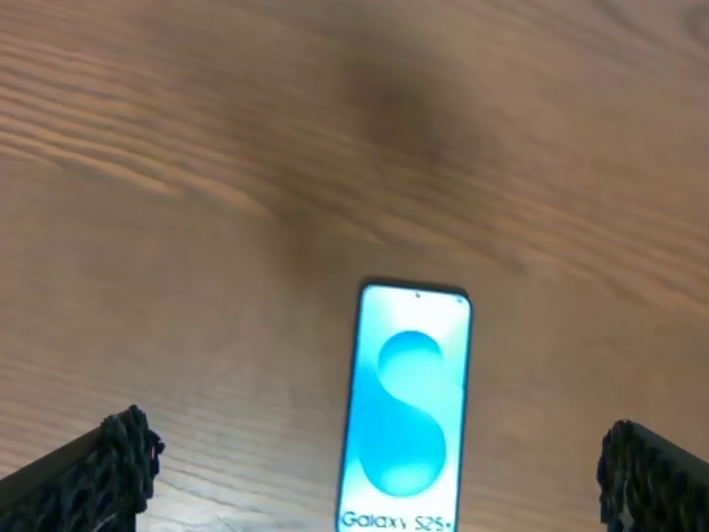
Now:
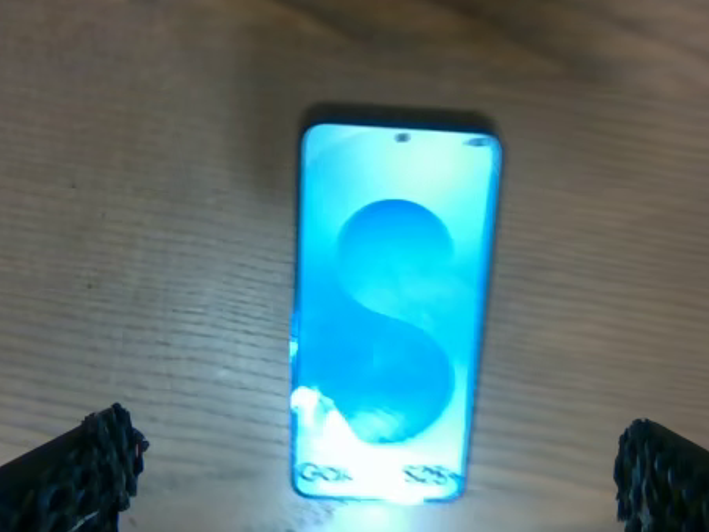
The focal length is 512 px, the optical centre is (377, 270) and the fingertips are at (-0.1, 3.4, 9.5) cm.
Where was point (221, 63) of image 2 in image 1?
[318, 253]
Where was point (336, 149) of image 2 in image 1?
[381, 300]
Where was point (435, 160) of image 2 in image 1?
[435, 309]
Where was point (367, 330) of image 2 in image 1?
[395, 413]
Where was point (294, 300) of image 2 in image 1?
[349, 390]
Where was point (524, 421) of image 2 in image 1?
[493, 487]
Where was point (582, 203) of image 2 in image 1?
[517, 340]
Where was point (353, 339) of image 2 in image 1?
[387, 419]
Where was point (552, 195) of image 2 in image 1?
[500, 334]
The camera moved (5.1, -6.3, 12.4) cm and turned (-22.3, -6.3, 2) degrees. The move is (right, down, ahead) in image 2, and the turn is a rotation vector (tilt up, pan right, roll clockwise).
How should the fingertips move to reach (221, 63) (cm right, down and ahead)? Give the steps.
In image 1: (318, 253)
Lens distortion: small
With the camera's turn undone = (318, 253) rotated by (22.3, 6.3, -2) degrees = (368, 42)
Shift in x = 368 - 221 = 147 px
Pixels from centre = 368 - 377 = -9 px
Depth = (focal length · move right - pixels from centre · move ahead) / shift = (512 · 5.1 - (-9) · 12.4) / 147 = (2611.2 - (-111.6)) / 147 = 2722.8 / 147 = 18.5 cm
Right of the camera = (x - centre x) · depth / focal length = (221 - 377) · 18.5 / 512 = -5.6 cm
Down from the camera = (y - centre y) · depth / focal length = (63 - 270) · 18.5 / 512 = -7.5 cm
From the fingertips = (right, down, depth) - fingertips = (-5.6, -7.5, 18.5) - (-0.1, 3.4, 9.5) = (-5.5, -10.9, 9.0) cm
If I closed now, would that point be between the fingertips? no
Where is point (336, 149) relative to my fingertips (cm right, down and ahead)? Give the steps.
In image 1: (381, 300)
Lens distortion: small
With the camera's turn undone = (381, 300) rotated by (22.3, 6.3, -2) degrees = (438, 92)
Shift in x = 438 - 336 = 102 px
Pixels from centre = 438 - 377 = 61 px
Depth = (focal length · move right - pixels from centre · move ahead) / shift = (512 · 5.1 - 61 · 12.4) / 102 = (2611.2 - 756.4) / 102 = 1854.8 / 102 = 18.2 cm
Right of the camera = (x - centre x) · depth / focal length = (336 - 377) · 18.2 / 512 = -1.5 cm
Down from the camera = (y - centre y) · depth / focal length = (149 - 270) · 18.2 / 512 = -4.3 cm
From the fingertips = (right, down, depth) - fingertips = (-1.5, -4.3, 18.2) - (-0.1, 3.4, 9.5) = (-1.4, -7.7, 8.7) cm
If I closed now, would that point be between the fingertips? no
